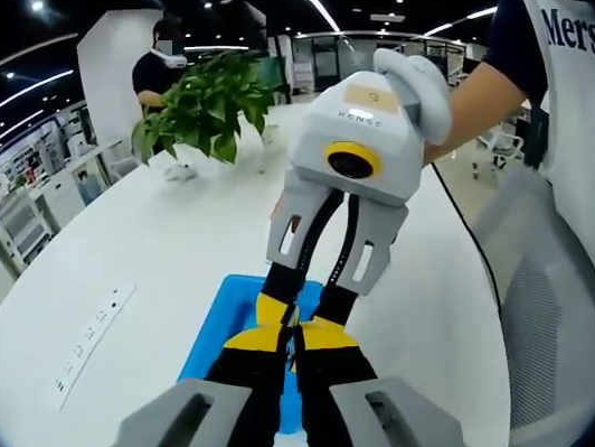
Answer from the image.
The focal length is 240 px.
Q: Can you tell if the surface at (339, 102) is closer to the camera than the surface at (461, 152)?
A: Yep.
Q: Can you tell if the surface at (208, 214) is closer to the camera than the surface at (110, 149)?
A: Yep.
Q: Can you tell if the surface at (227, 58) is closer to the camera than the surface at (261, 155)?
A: Yep.
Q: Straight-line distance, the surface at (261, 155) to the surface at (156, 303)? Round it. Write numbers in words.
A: Twenty-three inches.
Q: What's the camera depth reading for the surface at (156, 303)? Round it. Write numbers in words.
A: Twelve inches.
